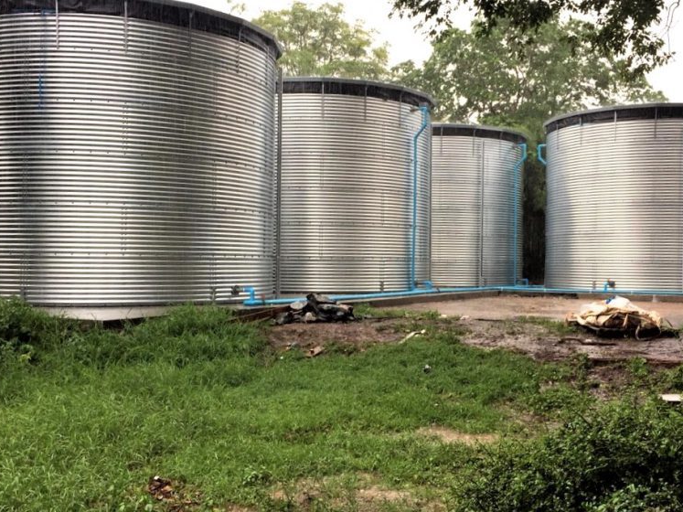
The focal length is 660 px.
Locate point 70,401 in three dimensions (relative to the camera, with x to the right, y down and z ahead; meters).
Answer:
(-2.22, 1.20, 5.60)

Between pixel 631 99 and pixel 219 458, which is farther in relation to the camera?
pixel 631 99

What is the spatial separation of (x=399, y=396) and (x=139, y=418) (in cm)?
215

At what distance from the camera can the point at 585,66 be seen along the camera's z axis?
27.7 meters

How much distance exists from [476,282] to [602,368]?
12.6m

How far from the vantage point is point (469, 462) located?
360 centimetres

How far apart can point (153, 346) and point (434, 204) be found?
12.8 metres

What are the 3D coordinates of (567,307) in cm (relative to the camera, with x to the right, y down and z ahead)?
(509, 117, 1459)

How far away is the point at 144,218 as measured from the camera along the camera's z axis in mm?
9225

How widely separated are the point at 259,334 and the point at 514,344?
325cm

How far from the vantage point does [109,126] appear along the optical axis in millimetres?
9106

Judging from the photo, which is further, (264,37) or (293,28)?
(293,28)

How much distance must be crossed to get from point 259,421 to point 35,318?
12.6 ft

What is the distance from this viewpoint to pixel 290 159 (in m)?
14.1

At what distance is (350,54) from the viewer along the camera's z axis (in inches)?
1323

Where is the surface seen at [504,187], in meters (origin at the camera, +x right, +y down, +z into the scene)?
(4.99, -2.09, 19.96)

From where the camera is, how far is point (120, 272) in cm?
910

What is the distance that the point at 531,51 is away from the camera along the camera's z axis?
2792 centimetres

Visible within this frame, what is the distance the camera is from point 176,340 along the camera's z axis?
302 inches

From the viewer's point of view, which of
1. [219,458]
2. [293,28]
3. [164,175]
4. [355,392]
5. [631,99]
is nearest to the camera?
[219,458]

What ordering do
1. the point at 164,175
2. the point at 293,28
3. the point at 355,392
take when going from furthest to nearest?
the point at 293,28 → the point at 164,175 → the point at 355,392

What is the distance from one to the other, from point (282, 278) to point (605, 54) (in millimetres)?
7679
